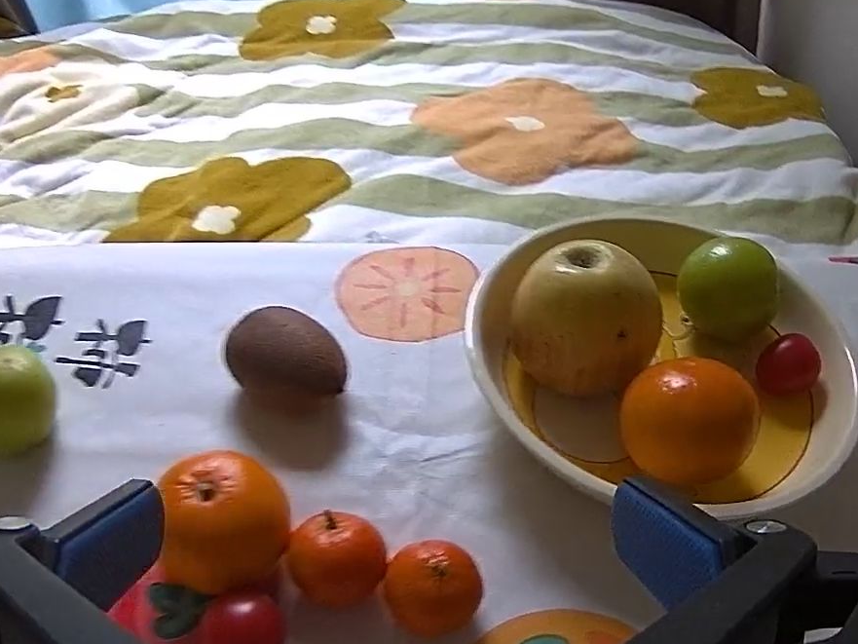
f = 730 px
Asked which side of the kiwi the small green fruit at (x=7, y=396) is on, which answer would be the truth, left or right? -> left
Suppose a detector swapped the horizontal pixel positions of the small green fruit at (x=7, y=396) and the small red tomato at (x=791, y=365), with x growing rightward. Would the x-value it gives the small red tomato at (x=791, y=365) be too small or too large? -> too small
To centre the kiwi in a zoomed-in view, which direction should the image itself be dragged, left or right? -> right
